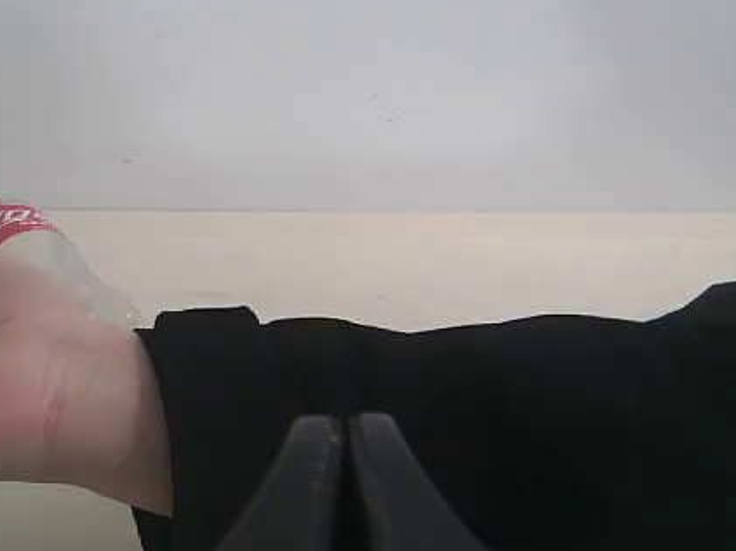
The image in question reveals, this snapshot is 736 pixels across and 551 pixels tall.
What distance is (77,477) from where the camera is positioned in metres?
0.221

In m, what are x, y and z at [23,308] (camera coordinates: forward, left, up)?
(0.227, 0.092, -0.009)

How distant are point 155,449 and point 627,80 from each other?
1.810 ft

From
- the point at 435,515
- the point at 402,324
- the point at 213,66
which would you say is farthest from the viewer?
the point at 213,66

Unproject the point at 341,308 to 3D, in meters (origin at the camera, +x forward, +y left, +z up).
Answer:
(0.574, 0.018, -0.022)

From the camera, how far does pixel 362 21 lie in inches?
24.77

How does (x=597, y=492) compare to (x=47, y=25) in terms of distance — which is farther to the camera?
(x=47, y=25)

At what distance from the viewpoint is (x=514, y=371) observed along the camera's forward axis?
0.253 meters

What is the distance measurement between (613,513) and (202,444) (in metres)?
0.113

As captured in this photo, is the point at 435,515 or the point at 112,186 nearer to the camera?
the point at 435,515

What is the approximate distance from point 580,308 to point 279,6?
11.97 inches

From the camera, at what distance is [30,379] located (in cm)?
21.2

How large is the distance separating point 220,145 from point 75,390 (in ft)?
1.570

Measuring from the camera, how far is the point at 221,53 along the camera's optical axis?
2.082ft

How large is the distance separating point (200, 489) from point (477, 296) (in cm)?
40.5

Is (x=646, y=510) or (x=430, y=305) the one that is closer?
(x=646, y=510)

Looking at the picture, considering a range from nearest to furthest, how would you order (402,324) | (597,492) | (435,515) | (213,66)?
(435,515) → (597,492) → (402,324) → (213,66)

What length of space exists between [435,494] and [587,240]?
2.027 ft

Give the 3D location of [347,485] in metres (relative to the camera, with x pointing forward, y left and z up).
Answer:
(0.101, 0.002, -0.025)

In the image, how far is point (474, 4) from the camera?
62.8 cm

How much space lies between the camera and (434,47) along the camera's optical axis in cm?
64.4

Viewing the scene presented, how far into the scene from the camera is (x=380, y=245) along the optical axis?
661 millimetres

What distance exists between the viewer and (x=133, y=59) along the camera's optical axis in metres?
0.633
